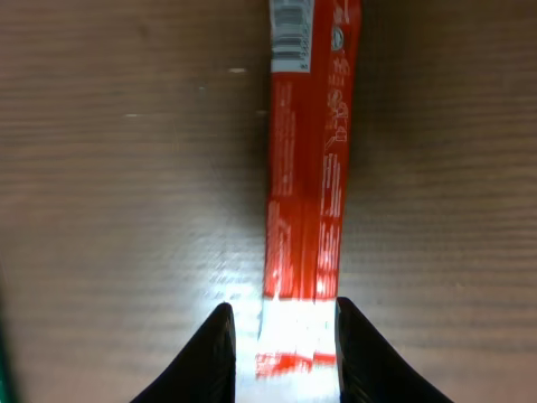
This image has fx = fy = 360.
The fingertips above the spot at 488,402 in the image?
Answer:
Yes.
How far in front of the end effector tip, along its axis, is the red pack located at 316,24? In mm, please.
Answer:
Estimated 60 millimeters.
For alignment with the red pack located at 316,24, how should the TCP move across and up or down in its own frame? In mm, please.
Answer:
It's 13 millimeters to the right and 74 millimeters up.
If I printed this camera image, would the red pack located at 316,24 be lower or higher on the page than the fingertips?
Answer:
In the camera image, the red pack located at 316,24 appears higher than the fingertips.
